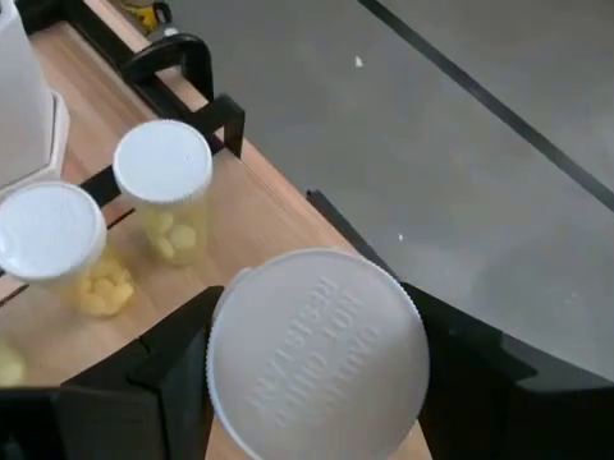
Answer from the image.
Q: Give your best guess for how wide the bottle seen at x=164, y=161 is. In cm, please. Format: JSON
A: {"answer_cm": 2.1}
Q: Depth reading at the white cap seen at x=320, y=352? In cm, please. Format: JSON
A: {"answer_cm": 7.9}
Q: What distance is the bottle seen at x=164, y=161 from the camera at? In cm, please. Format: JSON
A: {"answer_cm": 11.2}
